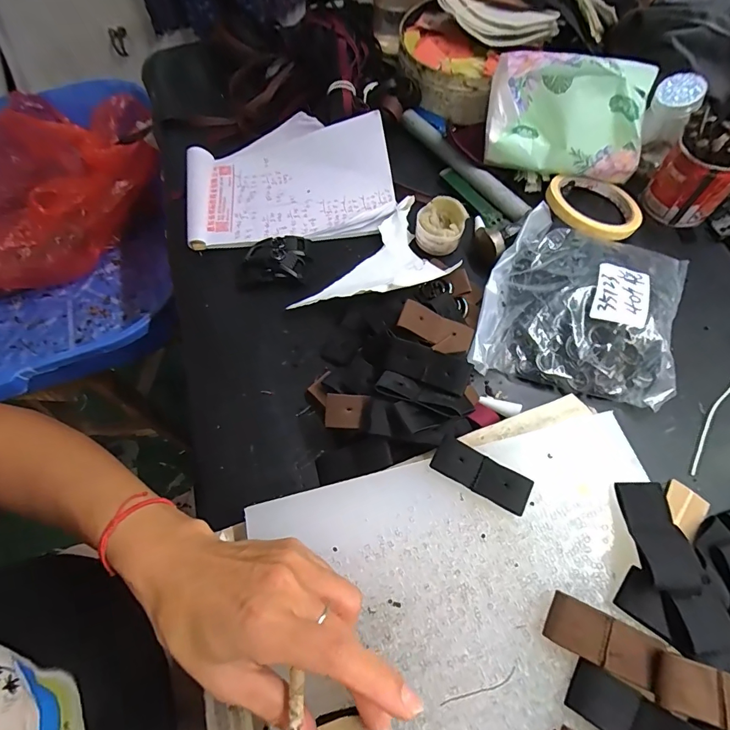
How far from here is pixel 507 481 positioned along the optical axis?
26.2cm

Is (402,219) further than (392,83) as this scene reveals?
No

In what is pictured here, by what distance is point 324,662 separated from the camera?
17.6 centimetres

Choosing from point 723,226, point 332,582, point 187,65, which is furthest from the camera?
point 187,65

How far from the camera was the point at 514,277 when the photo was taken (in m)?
0.375

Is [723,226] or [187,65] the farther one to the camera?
[187,65]

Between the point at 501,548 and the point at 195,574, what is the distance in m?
0.176

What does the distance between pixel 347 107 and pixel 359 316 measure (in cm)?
26.3

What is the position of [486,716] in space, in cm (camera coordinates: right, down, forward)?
(6.4, 18.6, 21.6)

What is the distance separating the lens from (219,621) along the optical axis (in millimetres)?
192

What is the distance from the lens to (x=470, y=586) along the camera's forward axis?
243mm

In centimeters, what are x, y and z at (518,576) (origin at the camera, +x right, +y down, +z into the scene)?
(9.1, 12.6, 24.4)

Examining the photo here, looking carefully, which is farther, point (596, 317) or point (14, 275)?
point (14, 275)

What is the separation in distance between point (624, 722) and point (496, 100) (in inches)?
19.08

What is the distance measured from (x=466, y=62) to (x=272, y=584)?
55.3 centimetres

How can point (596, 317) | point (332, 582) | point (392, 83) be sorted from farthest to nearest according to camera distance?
point (392, 83)
point (596, 317)
point (332, 582)

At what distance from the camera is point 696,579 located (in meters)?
0.223

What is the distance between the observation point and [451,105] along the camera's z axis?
0.477 m

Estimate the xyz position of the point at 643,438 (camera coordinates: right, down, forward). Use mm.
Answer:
(220, 58, 322)

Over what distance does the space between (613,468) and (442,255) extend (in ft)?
0.782

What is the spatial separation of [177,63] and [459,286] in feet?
1.766

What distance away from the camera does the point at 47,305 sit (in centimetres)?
75.0

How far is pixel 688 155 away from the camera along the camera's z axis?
0.363 m
